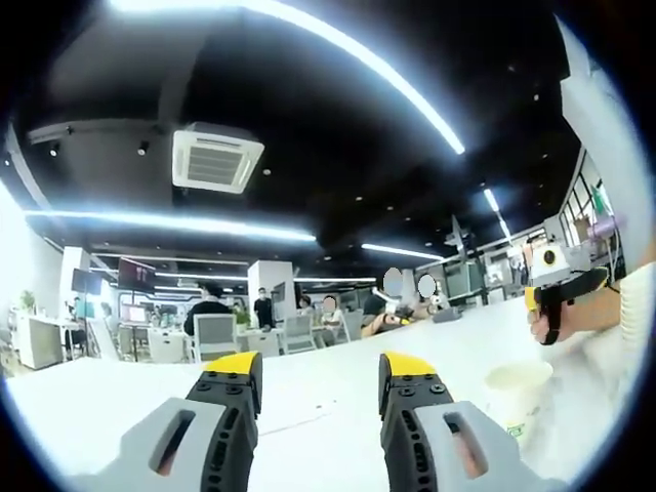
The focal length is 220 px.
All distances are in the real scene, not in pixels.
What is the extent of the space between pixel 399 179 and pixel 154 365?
342.3 centimetres

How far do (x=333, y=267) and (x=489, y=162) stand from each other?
174.58 inches

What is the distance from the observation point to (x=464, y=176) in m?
2.89

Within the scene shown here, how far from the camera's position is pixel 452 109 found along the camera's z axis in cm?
171.7

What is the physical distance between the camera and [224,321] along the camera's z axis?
6.641 feet

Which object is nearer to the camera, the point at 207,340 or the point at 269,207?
the point at 207,340

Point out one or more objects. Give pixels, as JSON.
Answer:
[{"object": "white table", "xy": [123, 395]}, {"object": "single paper cup", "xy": [516, 391]}]

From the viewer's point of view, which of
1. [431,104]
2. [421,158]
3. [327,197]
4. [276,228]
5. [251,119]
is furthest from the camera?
[276,228]

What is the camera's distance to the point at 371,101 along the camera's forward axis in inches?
69.77

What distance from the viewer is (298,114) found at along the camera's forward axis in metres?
1.90

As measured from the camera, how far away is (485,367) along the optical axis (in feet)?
1.01

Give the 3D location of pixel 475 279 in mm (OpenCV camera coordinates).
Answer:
(1283, 205, 1537)

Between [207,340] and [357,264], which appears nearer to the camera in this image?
[207,340]

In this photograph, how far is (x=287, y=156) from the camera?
8.097ft

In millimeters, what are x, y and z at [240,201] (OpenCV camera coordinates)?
(-1359, -861, 3209)

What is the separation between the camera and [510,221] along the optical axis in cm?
429.3

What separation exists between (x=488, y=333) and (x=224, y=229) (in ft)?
13.56

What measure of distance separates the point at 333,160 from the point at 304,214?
137.9 centimetres
